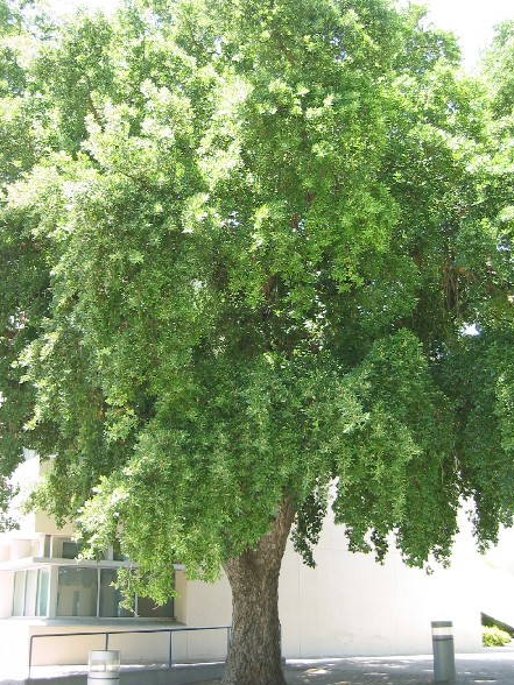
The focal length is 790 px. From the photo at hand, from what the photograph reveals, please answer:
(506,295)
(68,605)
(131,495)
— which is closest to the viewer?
(131,495)

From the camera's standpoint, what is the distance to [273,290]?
12.9 m

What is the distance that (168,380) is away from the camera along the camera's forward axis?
10770 mm

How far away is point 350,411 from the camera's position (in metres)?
9.82

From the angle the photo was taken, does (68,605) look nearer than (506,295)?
No

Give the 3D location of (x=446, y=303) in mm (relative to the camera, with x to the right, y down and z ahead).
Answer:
(3194, -658, 13398)

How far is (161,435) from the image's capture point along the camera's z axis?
406 inches

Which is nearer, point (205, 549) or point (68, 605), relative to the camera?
point (205, 549)

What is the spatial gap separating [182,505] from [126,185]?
13.8 feet

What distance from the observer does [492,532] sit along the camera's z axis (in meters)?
14.1

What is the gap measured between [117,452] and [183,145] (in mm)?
4552

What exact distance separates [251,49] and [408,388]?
5.71 m

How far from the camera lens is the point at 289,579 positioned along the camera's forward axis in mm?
22904

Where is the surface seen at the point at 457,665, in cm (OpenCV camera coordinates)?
(505, 815, 2038)

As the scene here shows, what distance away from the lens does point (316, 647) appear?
76.3 feet

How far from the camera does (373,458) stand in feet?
34.0

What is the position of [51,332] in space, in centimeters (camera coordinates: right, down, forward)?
(-307, -15, 1181)

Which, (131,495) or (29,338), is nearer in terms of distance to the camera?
(131,495)

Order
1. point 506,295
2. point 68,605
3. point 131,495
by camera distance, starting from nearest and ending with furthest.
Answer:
point 131,495 → point 506,295 → point 68,605

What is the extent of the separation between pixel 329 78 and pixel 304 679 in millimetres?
12368

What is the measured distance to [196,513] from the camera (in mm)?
10418

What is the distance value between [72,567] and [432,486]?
37.5ft

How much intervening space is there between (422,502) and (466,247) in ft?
12.1
